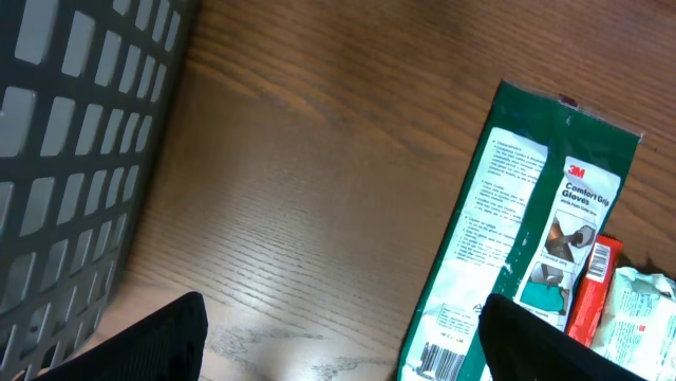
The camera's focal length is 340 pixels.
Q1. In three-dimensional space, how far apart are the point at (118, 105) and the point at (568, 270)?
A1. 14.1 inches

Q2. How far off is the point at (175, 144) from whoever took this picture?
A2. 11.4 inches

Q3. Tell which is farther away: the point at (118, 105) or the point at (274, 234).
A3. the point at (274, 234)

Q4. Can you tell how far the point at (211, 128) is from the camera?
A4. 11.4 inches

